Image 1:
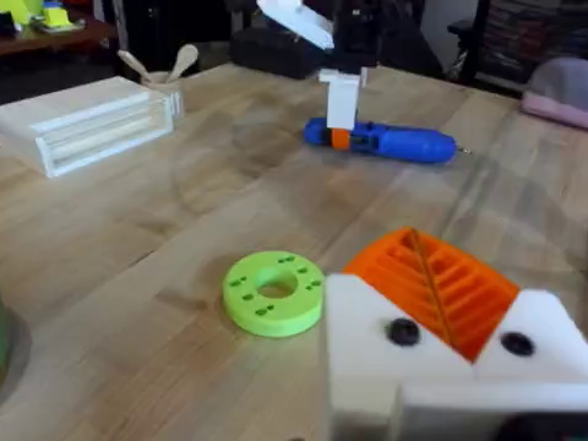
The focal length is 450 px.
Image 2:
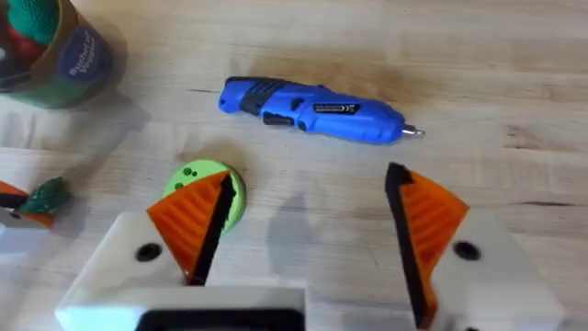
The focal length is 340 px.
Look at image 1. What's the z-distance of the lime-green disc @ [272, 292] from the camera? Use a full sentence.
From the lens, the lime-green disc @ [272, 292] is about 39.8 cm away.
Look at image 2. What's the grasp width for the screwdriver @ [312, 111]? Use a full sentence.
The real width of the screwdriver @ [312, 111] is roughly 5.2 cm.
